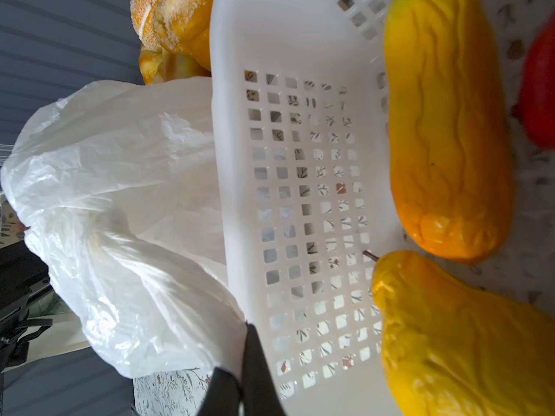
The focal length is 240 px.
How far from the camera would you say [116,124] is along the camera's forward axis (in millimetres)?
126

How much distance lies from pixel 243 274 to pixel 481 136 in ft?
0.38

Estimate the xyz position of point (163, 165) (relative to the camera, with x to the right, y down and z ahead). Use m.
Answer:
(-0.071, -0.024, 0.140)

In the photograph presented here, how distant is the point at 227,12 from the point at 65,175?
11.6 centimetres

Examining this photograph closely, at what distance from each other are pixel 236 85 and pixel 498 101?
116 millimetres

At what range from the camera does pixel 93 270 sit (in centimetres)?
10.0

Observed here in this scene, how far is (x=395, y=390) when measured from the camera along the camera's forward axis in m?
0.11

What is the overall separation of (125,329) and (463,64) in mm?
175

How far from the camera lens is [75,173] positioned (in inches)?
4.36

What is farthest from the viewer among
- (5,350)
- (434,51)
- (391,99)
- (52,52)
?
(52,52)

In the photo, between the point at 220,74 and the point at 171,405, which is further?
the point at 171,405

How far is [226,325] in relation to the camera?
8.3cm

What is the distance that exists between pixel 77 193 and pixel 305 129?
0.13m

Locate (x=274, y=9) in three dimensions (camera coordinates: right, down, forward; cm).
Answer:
(-0.2, -10.1, 12.9)

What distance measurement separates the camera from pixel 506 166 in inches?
4.50

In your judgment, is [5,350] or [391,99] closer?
[391,99]

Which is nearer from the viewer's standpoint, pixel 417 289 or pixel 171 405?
pixel 417 289

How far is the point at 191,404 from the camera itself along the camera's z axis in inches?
15.82

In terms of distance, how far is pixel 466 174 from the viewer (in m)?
0.11

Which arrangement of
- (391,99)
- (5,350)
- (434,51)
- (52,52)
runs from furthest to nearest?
(52,52) > (5,350) > (391,99) > (434,51)

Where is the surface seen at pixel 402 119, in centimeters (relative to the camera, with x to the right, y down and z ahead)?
(5.9, -4.0, 12.6)

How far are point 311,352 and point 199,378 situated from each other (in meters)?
0.34

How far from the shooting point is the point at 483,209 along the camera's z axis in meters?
0.11
